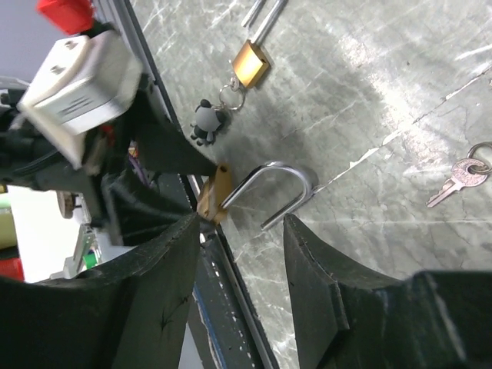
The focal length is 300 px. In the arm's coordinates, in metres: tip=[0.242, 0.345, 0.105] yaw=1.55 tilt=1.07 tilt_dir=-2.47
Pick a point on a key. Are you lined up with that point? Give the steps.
Key: pixel (462, 178)
Where the gripper would land if it went straight down: (345, 198)
Gap right in the picture ≈ 0.068 m
Gap up in the picture ≈ 0.019 m
Picture right, in the arm's axes = (cos(yaw), sin(yaw)) = (cos(1.55), sin(1.55)) = (0.021, 1.000)
Picture up, in the arm's axes = (-sin(yaw), cos(yaw)) = (-1.000, 0.021)
Move = gap right × picture right + gap up × picture up = 0.068 × (0.021, 1.000) + 0.019 × (-1.000, 0.021) = (-0.018, 0.068) m
Target = tip + move = (0.242, 0.345) + (-0.018, 0.068) = (0.224, 0.413) m
Distance to move = √((-0.018)² + 0.068²) = 0.070 m
Lined up (within 0.02 m)? 0.070 ≥ 0.02, so no
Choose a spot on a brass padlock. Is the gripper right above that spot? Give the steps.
Brass padlock: pixel (217, 187)
Where the gripper would land if it went straight down: (345, 198)
Gap right in the picture ≈ -0.114 m
Gap up in the picture ≈ -0.003 m
Picture right, in the arm's axes = (cos(yaw), sin(yaw)) = (cos(1.55), sin(1.55)) = (0.021, 1.000)
Picture up, in the arm's axes = (-sin(yaw), cos(yaw)) = (-1.000, 0.021)
Move = gap right × picture right + gap up × picture up = -0.114 × (0.021, 1.000) + (-0.003) × (-1.000, 0.021) = (0.001, -0.114) m
Target = tip + move = (0.242, 0.345) + (0.001, -0.114) = (0.243, 0.231) m
Distance to move = √(0.001² + (-0.114)²) = 0.114 m
Lined up (within 0.02 m)? 0.114 ≥ 0.02, so no
